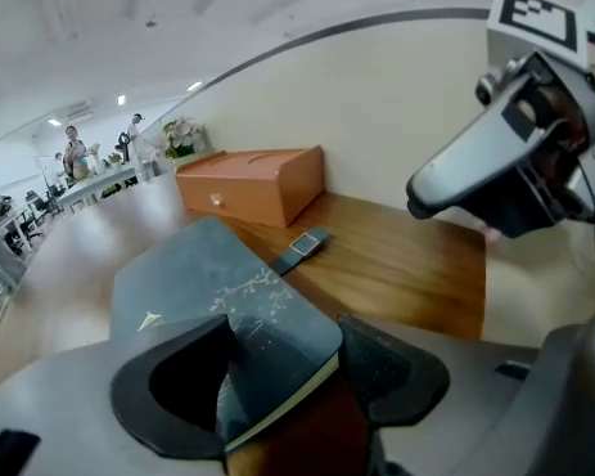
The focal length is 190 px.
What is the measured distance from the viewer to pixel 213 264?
0.418 feet

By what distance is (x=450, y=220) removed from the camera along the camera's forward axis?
0.730ft

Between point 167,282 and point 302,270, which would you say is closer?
point 167,282

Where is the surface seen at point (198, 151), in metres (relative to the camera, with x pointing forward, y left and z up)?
(0.509, 0.300, 0.262)

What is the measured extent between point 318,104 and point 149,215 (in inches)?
15.39

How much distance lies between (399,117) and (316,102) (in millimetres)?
131

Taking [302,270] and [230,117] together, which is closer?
[302,270]

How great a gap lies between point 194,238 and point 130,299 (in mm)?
74

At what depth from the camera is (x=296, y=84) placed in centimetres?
26.7

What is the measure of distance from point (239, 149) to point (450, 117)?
44.1cm

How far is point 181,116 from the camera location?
0.583 meters

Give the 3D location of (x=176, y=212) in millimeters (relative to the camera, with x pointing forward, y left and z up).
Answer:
(333, 234, 46)

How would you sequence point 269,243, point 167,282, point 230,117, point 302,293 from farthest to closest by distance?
1. point 230,117
2. point 269,243
3. point 302,293
4. point 167,282

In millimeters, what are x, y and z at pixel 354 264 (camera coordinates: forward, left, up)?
(189, -56, -26)

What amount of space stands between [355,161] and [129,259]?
365 millimetres

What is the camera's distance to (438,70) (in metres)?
0.146

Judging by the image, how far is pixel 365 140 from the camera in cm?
25.3

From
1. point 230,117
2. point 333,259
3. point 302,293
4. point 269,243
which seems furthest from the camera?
point 230,117

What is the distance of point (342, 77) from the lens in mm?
220

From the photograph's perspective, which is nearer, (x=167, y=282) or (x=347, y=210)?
(x=167, y=282)

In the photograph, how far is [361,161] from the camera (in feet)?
0.897

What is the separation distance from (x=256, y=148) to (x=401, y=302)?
409mm

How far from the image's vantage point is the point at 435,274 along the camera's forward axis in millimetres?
163
